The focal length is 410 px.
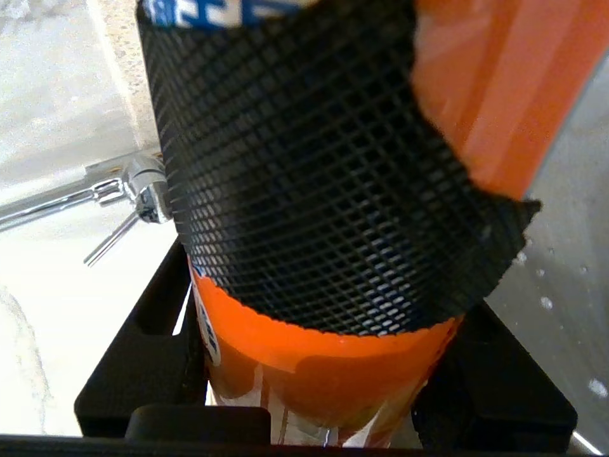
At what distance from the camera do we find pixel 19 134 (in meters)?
0.395

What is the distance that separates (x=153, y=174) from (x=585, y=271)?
37.8cm

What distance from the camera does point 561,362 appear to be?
40.8 centimetres

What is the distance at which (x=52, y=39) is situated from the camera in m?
0.376

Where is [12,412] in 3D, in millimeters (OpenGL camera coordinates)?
(-421, -267, -548)

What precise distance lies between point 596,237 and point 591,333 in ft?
0.302

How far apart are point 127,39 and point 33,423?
0.555 m

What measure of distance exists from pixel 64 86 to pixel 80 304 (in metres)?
0.274

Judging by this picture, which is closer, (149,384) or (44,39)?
(149,384)

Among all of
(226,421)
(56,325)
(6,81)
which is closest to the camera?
(226,421)

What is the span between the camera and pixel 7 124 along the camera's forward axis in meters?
0.386

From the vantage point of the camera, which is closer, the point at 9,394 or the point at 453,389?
the point at 453,389

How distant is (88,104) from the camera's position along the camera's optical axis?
41.2 centimetres

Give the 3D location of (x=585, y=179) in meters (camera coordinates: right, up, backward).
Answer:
(0.209, 0.036, -0.327)

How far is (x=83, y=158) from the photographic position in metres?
0.426

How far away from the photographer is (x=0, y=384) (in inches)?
20.43

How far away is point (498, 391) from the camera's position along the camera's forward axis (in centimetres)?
8.1

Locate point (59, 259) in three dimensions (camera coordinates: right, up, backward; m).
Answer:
(-0.297, -0.038, -0.472)

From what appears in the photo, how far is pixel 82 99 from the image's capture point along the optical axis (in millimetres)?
408

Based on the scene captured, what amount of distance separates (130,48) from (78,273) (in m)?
0.274

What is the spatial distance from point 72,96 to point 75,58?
0.038m

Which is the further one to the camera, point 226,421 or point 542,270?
point 542,270

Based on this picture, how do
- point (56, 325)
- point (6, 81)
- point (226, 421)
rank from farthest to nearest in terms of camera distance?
point (56, 325)
point (6, 81)
point (226, 421)
